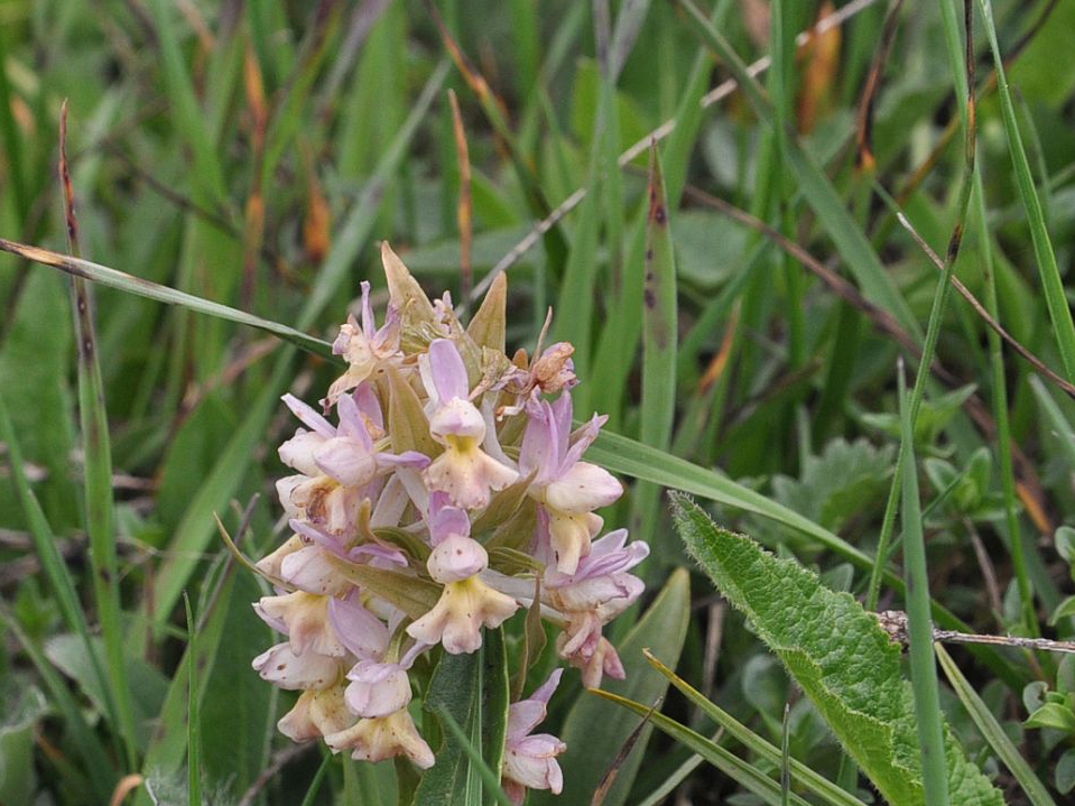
How much distance separates the camera from the individual orchid floret at (566, 478) (mm)?
Roughly 256 mm.
What is the real-world size of the individual orchid floret at (566, 478) at its longest (mm)?
It comes to about 17 mm.
Before I do anything, I need to know how wide the orchid plant is. I need it in mm.
Something like 39 mm.
